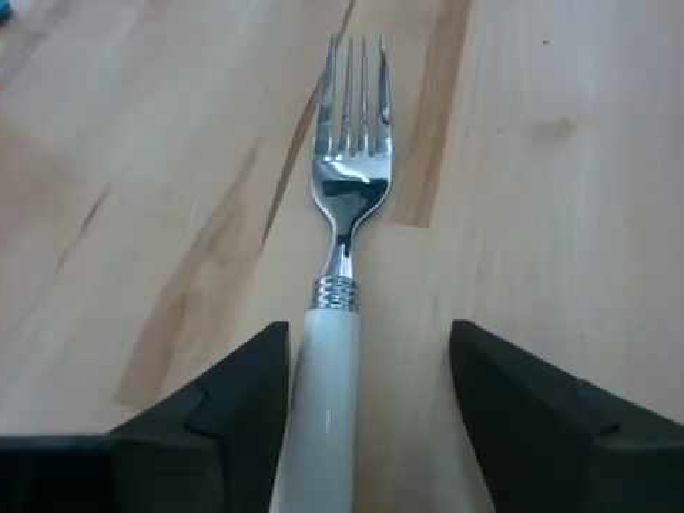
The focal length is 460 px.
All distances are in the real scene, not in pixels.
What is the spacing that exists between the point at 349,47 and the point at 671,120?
9.5cm

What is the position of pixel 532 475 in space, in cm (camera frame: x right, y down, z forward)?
(3.0, 3.4, 7.2)

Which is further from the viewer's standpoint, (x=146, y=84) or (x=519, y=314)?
(x=146, y=84)

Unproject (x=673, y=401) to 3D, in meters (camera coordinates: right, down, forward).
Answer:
(0.067, 0.029, 0.094)

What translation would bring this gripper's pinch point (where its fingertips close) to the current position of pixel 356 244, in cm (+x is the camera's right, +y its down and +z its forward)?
(-0.4, -2.3, 0.6)

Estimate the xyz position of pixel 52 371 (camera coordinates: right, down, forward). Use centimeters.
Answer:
(-6.8, 2.7, 10.6)

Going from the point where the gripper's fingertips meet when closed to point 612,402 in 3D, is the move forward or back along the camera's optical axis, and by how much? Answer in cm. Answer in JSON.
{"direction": "back", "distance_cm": 4.2}

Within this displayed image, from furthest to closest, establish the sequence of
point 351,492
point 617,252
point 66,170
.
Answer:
point 66,170, point 617,252, point 351,492

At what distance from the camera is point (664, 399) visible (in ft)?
0.309

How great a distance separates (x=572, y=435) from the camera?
62mm

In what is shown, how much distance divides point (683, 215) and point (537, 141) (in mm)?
39

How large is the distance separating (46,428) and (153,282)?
4.0 cm

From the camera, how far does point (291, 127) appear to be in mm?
135

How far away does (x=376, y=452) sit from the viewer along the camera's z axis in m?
0.092

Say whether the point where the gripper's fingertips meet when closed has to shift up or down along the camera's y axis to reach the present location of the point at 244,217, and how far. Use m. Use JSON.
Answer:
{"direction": "up", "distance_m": 0.030}

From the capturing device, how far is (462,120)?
13.2 cm

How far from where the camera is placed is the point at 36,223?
126mm

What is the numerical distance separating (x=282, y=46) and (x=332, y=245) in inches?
3.08

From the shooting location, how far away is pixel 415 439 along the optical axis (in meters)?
0.094

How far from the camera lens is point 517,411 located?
7.6 centimetres

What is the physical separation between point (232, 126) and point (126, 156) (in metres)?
0.033

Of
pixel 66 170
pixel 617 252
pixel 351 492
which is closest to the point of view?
pixel 351 492

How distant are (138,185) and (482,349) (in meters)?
0.101

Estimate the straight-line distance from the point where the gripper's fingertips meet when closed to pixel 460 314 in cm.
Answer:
2.1

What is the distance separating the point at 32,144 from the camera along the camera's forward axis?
0.140m

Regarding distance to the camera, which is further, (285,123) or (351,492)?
(285,123)

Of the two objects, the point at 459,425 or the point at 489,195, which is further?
the point at 489,195
